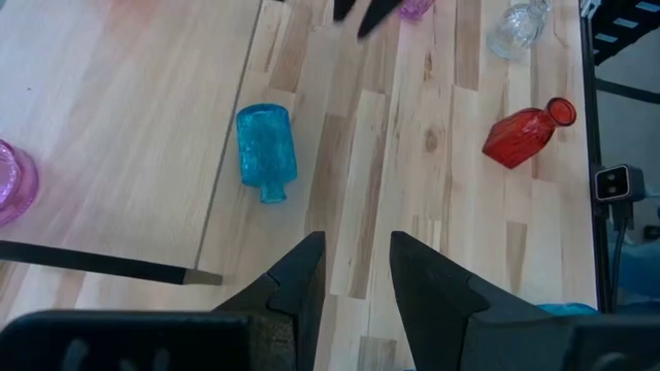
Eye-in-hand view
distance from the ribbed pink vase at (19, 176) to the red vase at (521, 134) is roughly 500 mm
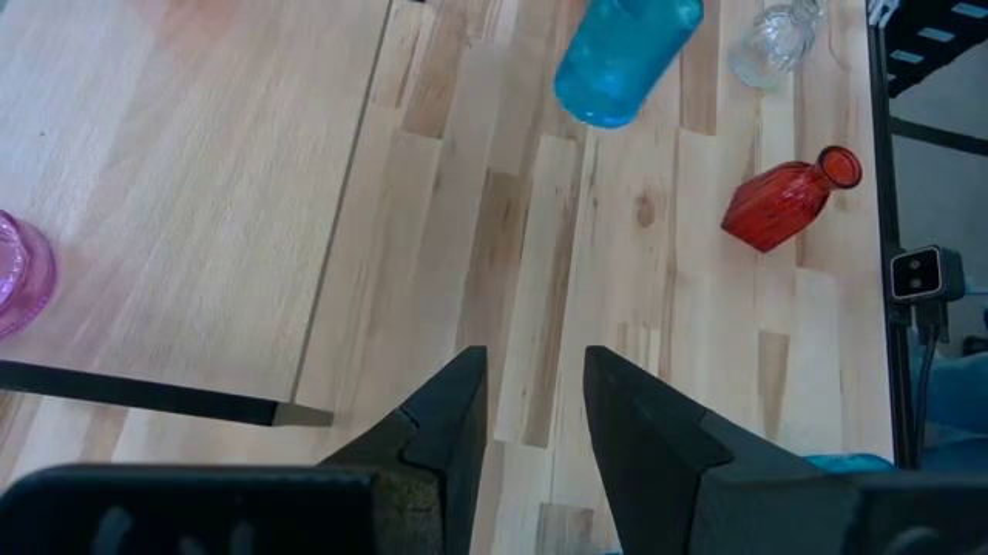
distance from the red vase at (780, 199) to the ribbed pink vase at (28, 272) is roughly 500 mm
